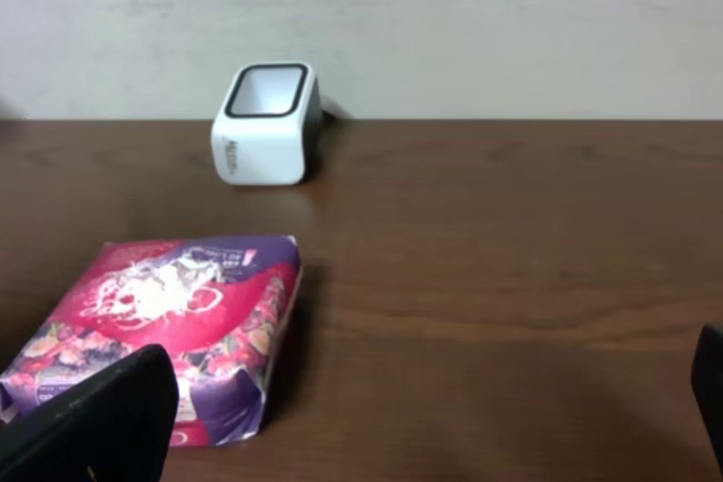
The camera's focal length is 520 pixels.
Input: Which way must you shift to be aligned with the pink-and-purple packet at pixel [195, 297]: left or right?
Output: Left.
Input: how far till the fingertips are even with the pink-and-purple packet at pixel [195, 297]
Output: 16.0 cm.
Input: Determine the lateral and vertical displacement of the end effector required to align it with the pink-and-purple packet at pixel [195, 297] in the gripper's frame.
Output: 12.5 cm to the left and 9.7 cm down.
